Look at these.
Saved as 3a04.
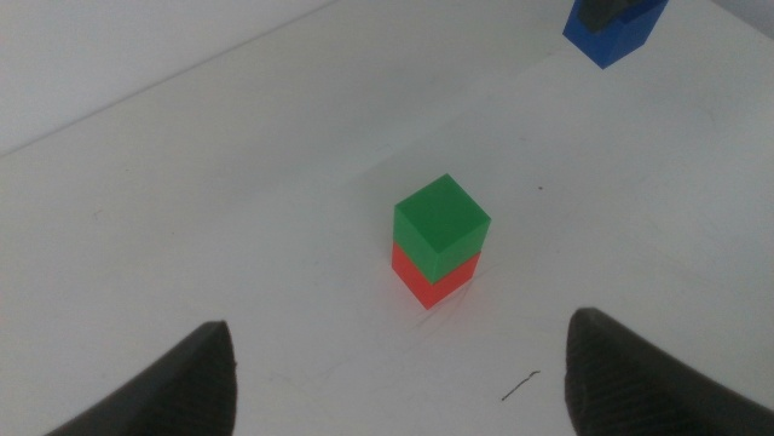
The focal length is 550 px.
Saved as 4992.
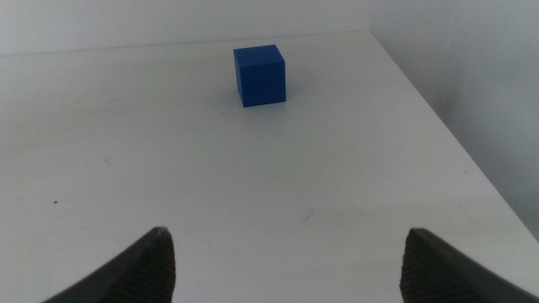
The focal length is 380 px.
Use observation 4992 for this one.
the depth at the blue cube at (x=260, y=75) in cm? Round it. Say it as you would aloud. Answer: Forty-three centimetres.
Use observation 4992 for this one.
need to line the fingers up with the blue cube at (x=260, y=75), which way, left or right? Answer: Left.
